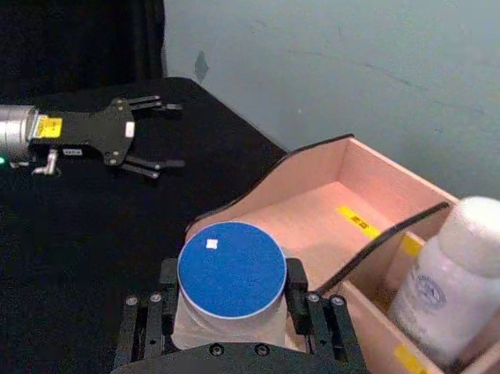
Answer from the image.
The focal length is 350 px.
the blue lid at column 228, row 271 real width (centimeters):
4.6
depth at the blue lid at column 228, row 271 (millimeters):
147
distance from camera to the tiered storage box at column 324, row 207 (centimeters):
34.2
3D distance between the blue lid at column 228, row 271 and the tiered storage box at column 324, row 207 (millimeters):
220
